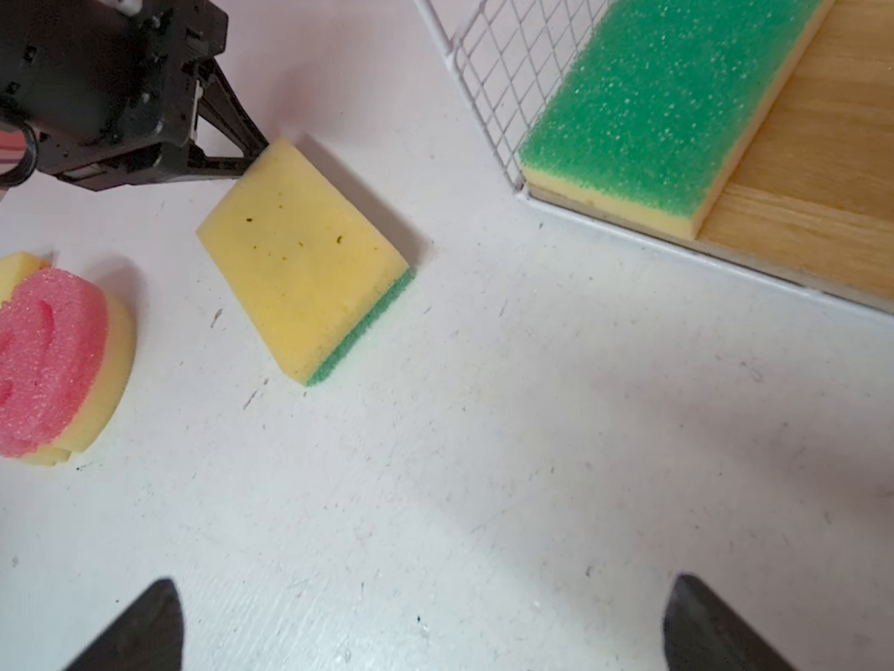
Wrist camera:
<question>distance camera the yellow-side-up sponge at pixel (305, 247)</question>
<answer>Approximately 26.9cm.</answer>
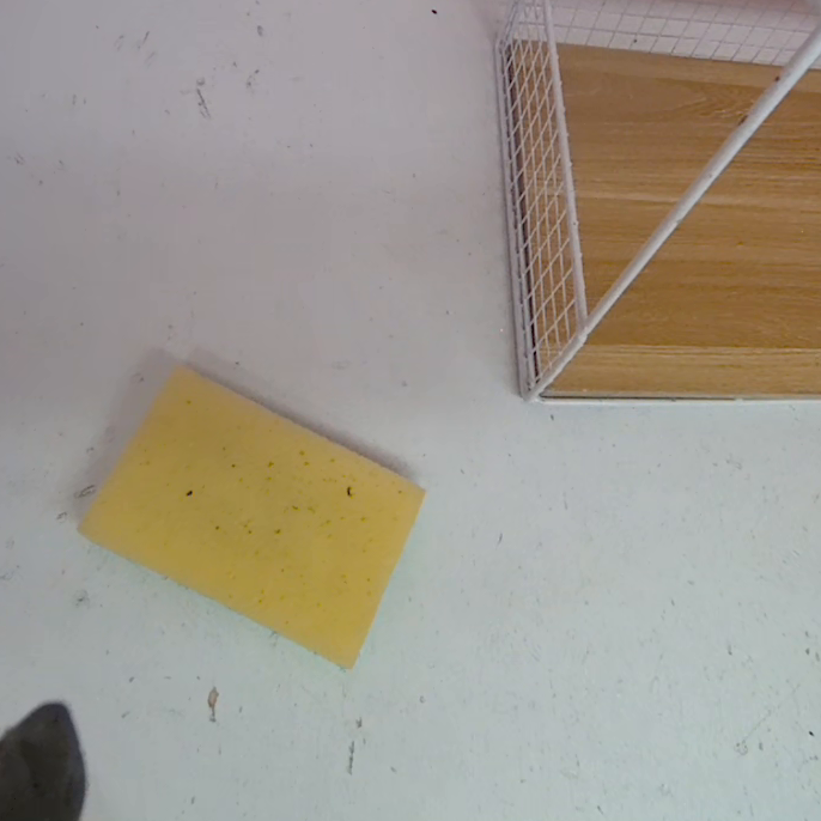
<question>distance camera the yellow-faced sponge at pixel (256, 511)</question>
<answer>Approximately 31.4cm.</answer>
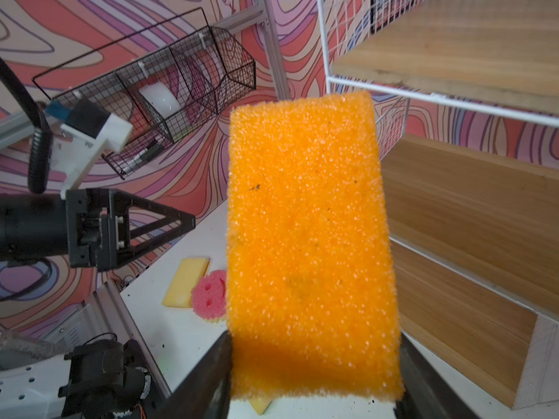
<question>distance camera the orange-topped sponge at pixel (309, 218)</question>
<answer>Approximately 9.7cm.</answer>
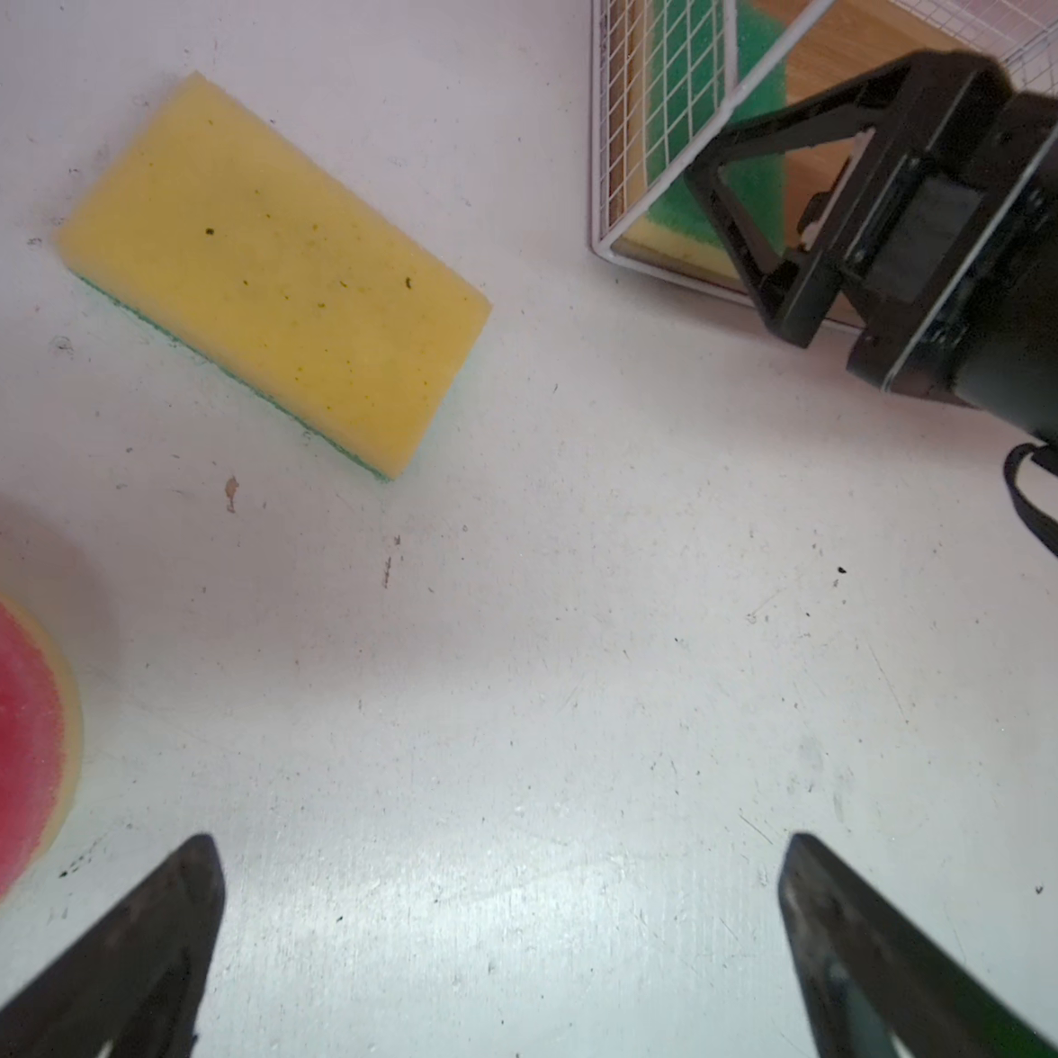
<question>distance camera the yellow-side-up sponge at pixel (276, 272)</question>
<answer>Approximately 18.9cm.</answer>
